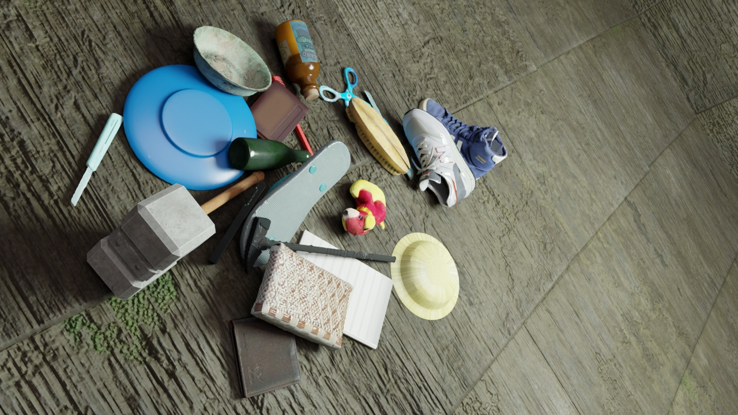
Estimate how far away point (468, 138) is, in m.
1.19
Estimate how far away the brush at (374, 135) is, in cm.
111.9
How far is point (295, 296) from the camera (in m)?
0.85
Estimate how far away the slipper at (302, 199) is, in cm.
91.0
